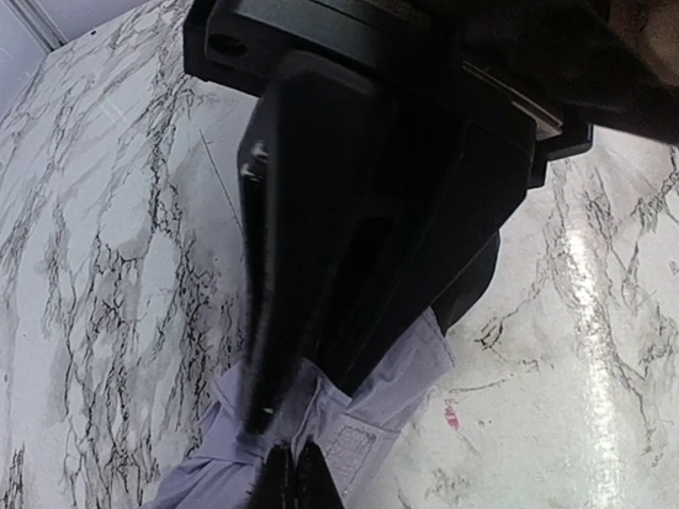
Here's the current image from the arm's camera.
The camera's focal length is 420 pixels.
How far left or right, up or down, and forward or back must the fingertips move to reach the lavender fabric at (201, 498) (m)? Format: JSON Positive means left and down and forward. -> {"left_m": 0.024, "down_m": 0.008, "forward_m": -0.007}
